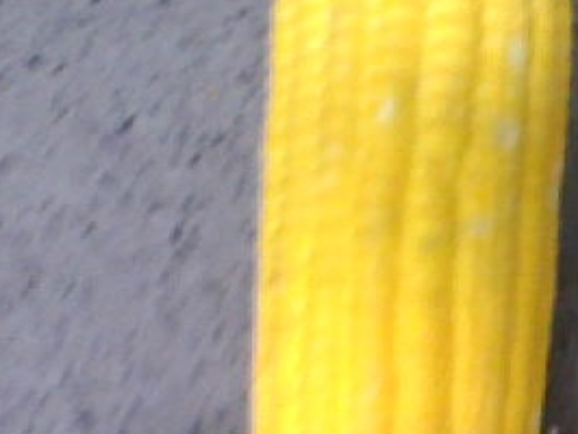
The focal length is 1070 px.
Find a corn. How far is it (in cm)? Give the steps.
Pixel: (413, 155)
Edges: (256, 382), (540, 403)
Apparent size = sqrt((540 - 256)^2 + (403 - 382)^2) = 285 px
Actual size: about 4.5 cm
Depth = focal length * actual size / apparent size = 1070 * 4.5 / 285 = 16.9 cm
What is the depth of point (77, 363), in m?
0.204
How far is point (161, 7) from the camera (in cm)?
21.3
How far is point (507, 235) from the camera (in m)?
0.164
